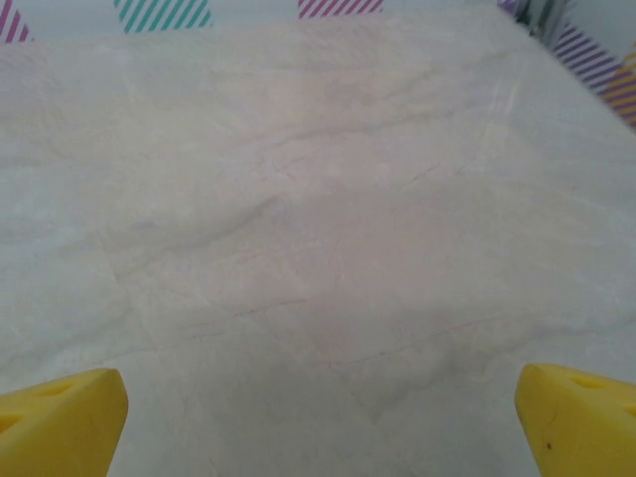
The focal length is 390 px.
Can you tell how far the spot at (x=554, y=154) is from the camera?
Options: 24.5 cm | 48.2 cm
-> 24.5 cm
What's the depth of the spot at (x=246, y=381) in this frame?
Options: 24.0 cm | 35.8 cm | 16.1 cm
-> 16.1 cm
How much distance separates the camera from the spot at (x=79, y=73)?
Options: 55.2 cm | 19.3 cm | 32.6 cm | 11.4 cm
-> 32.6 cm
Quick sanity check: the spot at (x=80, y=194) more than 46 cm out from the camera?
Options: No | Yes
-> No
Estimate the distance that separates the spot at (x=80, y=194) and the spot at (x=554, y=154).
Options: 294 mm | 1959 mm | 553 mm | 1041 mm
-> 294 mm
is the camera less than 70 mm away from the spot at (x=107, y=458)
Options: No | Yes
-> No
